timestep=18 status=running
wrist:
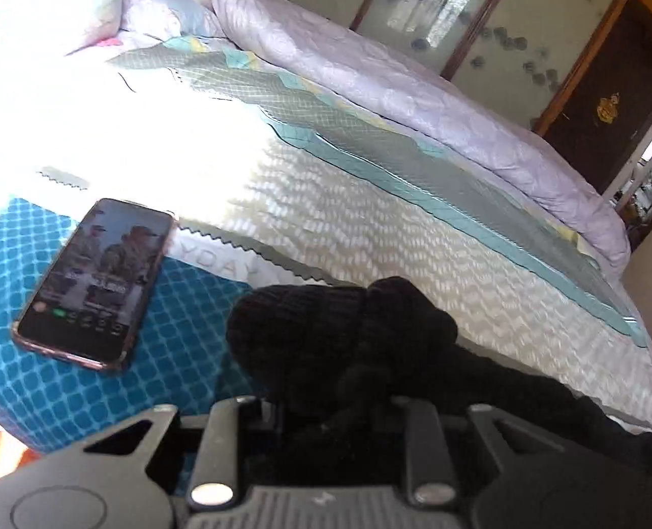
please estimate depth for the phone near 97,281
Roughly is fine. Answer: about 208mm
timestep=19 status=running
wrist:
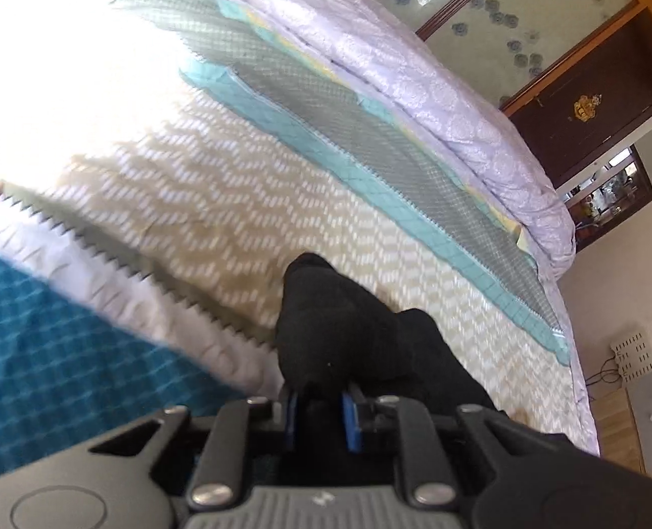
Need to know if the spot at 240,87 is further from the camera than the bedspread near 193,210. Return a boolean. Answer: true
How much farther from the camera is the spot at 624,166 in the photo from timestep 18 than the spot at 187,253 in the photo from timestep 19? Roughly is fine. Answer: 1973mm
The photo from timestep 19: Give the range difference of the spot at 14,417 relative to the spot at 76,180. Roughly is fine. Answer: about -105mm
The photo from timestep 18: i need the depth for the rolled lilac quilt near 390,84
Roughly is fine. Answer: about 1016mm
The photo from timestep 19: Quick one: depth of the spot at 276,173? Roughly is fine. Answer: about 405mm
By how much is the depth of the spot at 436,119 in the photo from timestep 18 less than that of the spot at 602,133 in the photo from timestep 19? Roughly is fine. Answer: 1121mm
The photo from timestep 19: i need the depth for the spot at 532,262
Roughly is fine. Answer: about 917mm
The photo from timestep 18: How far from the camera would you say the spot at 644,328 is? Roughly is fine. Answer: about 738mm
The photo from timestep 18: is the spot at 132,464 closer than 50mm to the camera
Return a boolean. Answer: false
